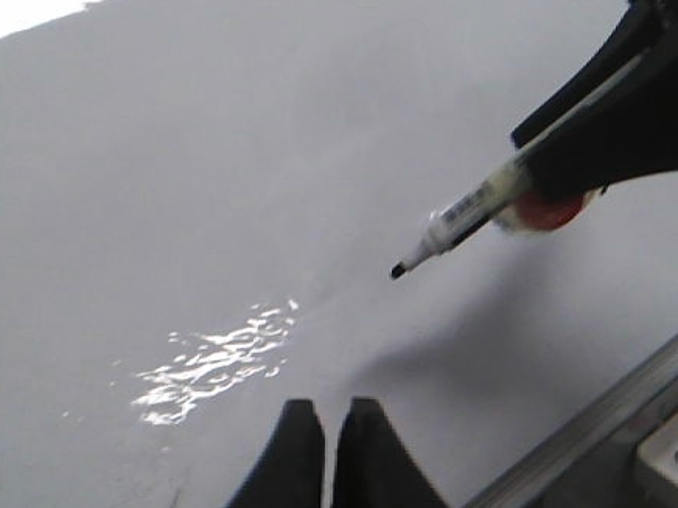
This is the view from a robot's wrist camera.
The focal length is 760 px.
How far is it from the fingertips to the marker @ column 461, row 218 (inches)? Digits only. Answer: 7.8
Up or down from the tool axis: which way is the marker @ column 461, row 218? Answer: down
